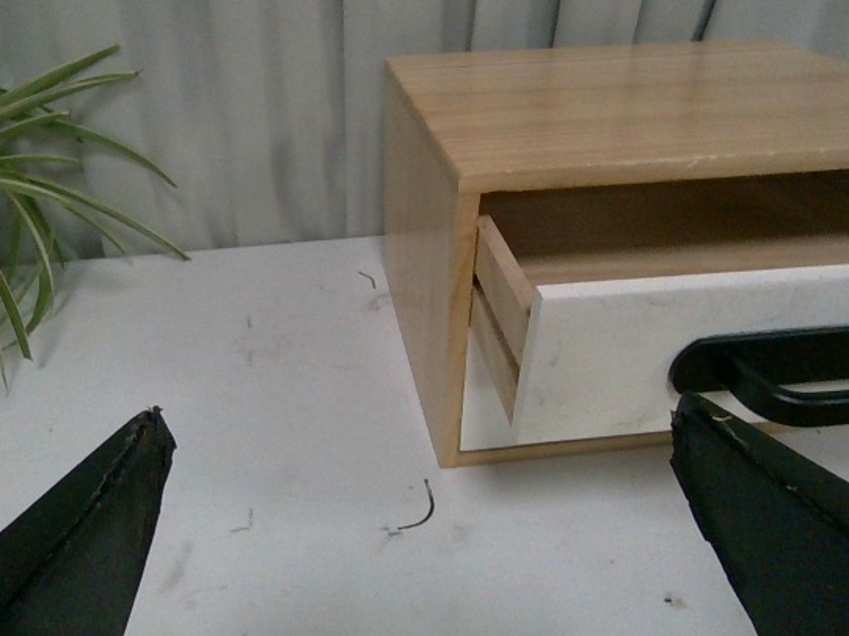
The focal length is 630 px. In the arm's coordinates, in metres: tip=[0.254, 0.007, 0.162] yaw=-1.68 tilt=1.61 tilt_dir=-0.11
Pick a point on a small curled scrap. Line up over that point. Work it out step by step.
Small curled scrap: at (430, 511)
Spot straight below the gripper: below the image
Offset right in the image ≈ 0.050 m
Offset up in the image ≈ 0.190 m
Image right, in the arm's axes = (cos(yaw), sin(yaw)) = (cos(-1.68), sin(-1.68)) = (-0.109, -0.994)
Image up, in the arm's axes = (-sin(yaw), cos(yaw)) = (0.994, -0.109)
Move = offset right × image right + offset up × image up = 0.050 × (-0.109, -0.994) + 0.190 × (0.994, -0.109) = (0.183, -0.070) m
New position = tip + move = (0.254, 0.007) + (0.183, -0.070) = (0.437, -0.063) m
Length of the move = √(0.183² + (-0.070)²) = 0.196 m
Lined up before moving (within 0.02 m)? 0.196 ≥ 0.02, so no
